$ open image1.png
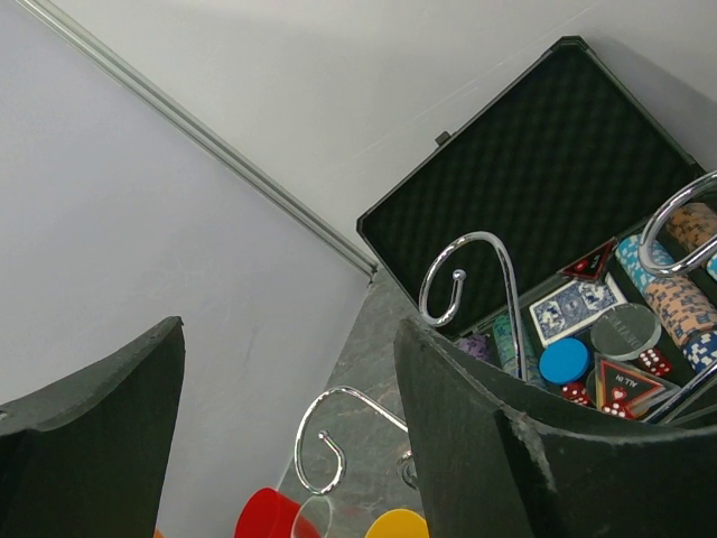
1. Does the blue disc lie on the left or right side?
right
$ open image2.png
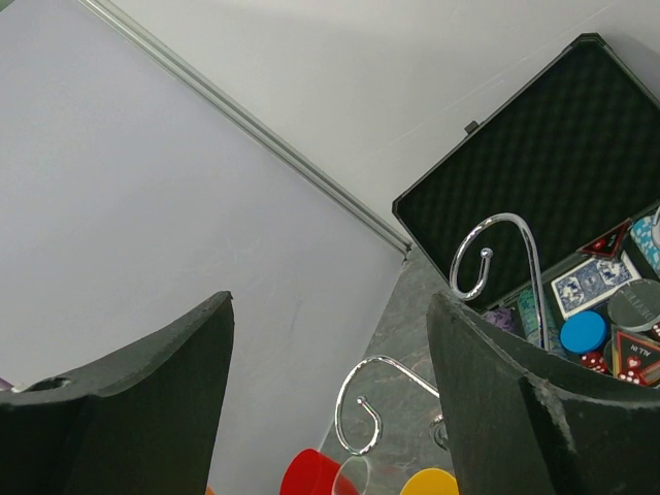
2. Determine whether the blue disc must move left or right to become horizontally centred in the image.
left
